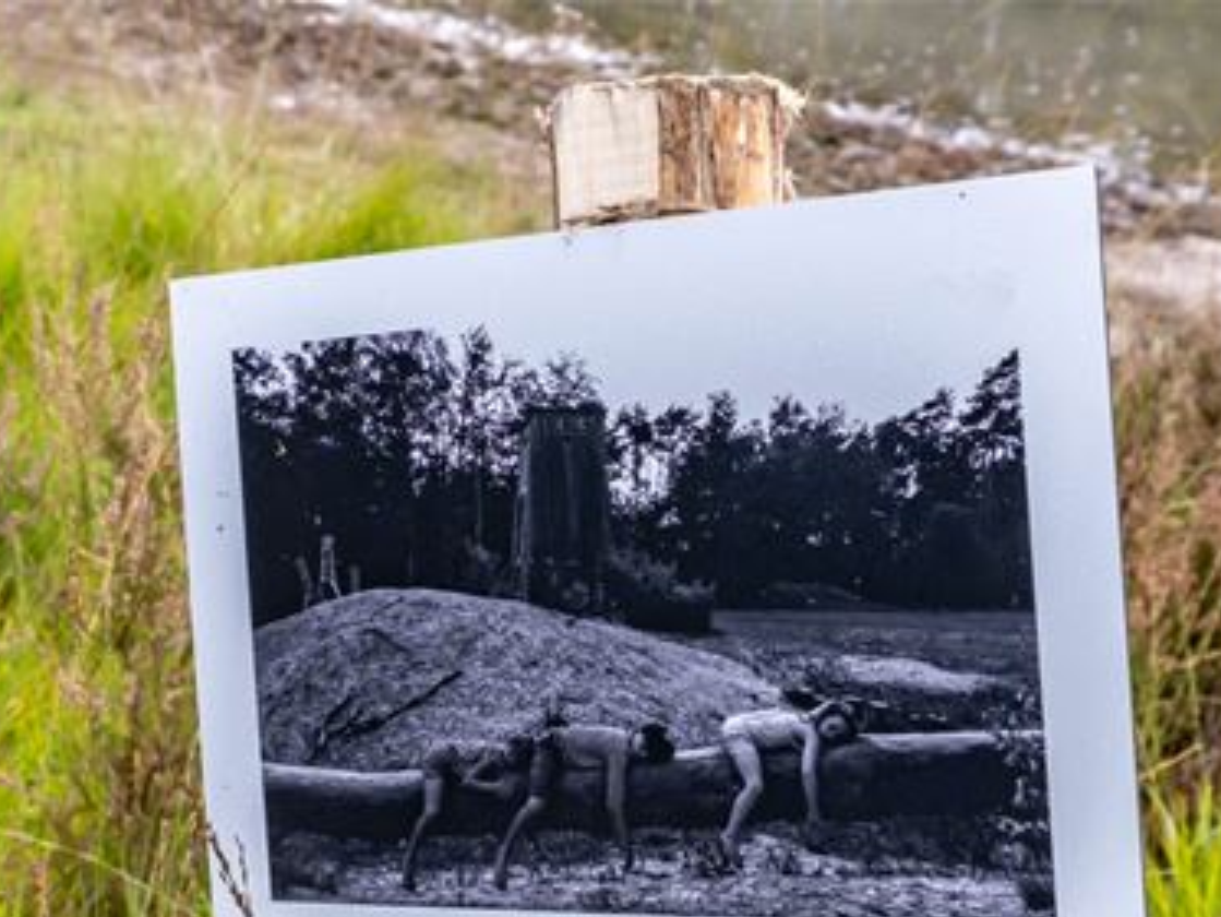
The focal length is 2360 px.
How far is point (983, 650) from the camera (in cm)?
104.9
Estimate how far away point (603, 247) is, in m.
1.109
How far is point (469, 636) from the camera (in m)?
1.150
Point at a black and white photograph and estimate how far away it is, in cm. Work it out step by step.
Position in the image: (662, 587)
Edges: (204, 659), (1108, 509)
Apparent span = sqrt((1108 - 204)^2 + (659 - 509)^2) = 916 px
Actual span: about 43.0 cm
Depth = focal length * actual span / apparent span = 2360 * 43.0 / 916 = 110.8 cm
